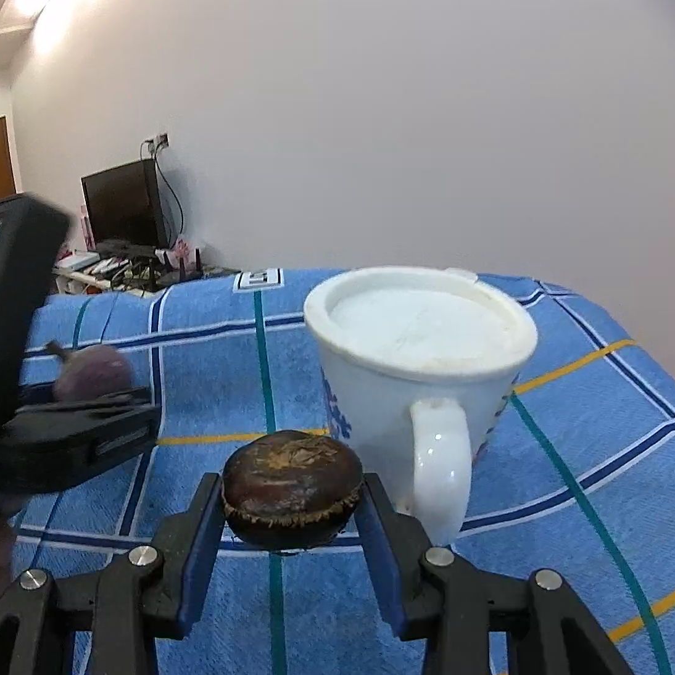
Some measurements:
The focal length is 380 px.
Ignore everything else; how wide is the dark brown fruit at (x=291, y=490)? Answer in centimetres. 3.9 cm
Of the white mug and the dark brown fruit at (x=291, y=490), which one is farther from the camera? The white mug
